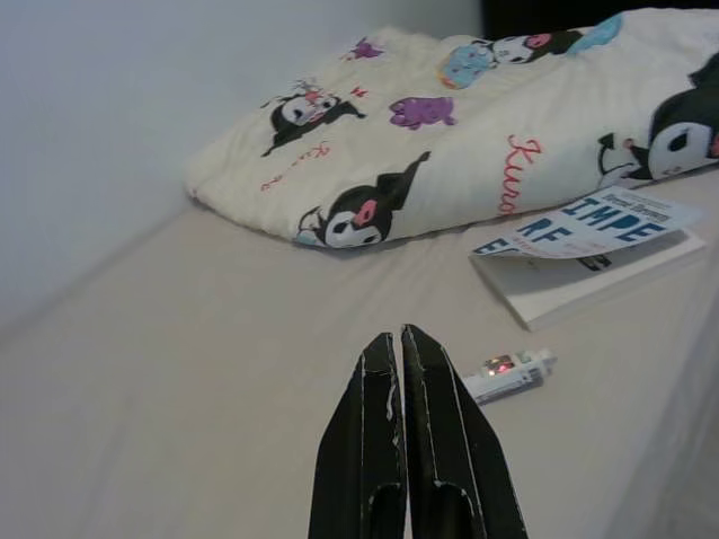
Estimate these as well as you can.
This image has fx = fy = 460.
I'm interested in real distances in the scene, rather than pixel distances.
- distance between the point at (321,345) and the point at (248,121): 57.2 cm
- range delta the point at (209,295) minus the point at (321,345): 14.8 cm
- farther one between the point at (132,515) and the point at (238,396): The point at (238,396)
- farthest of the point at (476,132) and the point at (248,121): The point at (248,121)
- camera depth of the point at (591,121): 54.5 cm
